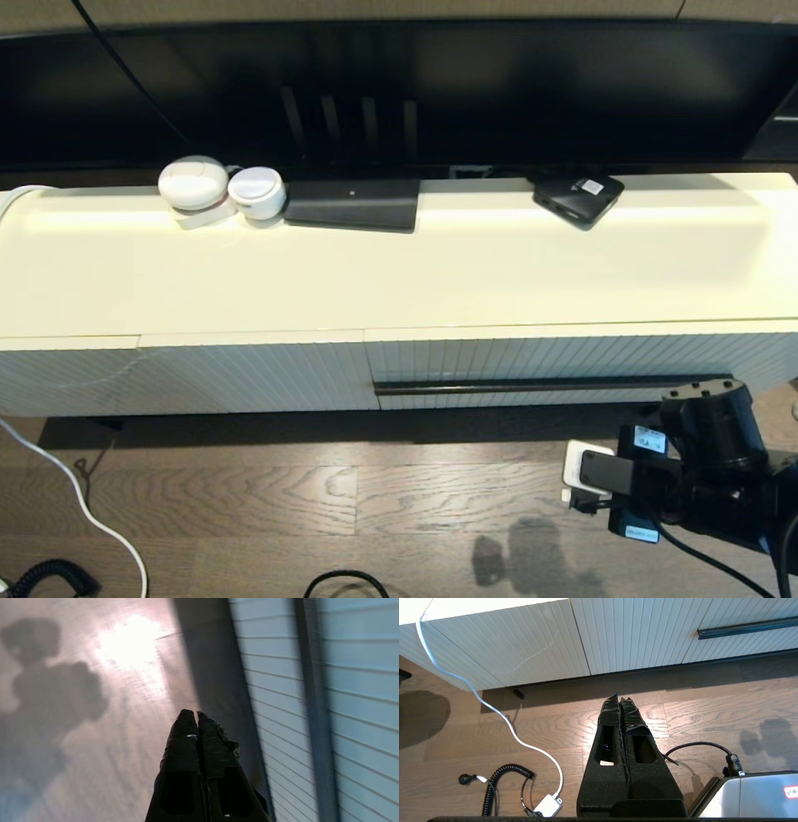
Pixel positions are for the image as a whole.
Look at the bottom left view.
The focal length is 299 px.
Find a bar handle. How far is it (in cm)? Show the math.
Pixel: (313, 709)
Edges: (309, 733), (332, 730)
Apparent size = √((332 - 309)² + (733 - 730)²) = 23 px
Real size ≈ 2.1 cm
Depth = focal length · real size / apparent size = 299 · 2.1 / 23 = 27.3 cm
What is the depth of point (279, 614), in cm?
27.9
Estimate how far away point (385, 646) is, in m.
0.19
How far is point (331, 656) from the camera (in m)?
0.24
